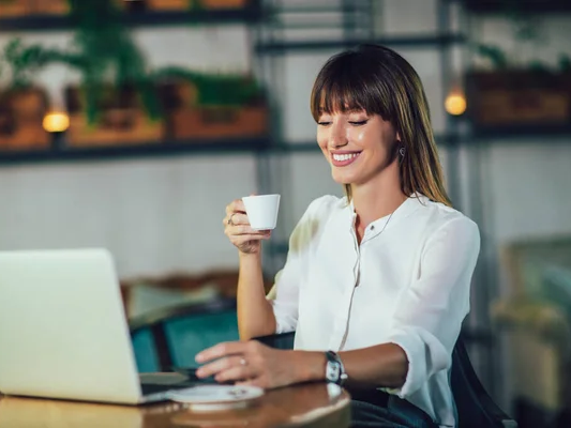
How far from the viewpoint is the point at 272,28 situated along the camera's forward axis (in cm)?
468

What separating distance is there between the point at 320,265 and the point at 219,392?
1.87ft

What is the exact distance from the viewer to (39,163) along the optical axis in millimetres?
4448

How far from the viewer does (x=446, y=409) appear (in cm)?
175

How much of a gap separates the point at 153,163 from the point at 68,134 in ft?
1.60

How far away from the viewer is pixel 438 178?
186 centimetres

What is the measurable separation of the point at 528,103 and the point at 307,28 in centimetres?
105

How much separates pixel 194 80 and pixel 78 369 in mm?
3030

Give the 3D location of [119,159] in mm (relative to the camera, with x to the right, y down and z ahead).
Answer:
(-743, -242, 4595)

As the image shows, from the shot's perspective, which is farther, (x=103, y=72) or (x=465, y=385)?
(x=103, y=72)

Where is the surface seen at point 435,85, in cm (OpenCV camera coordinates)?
(70, -60, 482)

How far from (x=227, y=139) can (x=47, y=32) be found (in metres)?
0.94

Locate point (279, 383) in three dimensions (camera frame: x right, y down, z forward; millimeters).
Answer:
(-9, 232, 1406)

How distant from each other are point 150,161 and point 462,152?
1465 mm

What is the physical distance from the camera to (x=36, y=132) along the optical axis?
4225mm

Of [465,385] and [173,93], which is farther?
[173,93]

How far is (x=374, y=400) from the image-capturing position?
5.38ft

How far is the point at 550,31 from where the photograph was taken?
194 inches

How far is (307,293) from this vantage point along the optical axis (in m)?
1.92

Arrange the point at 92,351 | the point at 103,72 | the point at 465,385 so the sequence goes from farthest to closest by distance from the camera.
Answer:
the point at 103,72, the point at 465,385, the point at 92,351

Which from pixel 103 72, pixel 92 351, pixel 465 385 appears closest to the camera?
pixel 92 351

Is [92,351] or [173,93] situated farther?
[173,93]

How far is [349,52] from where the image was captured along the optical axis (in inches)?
71.0
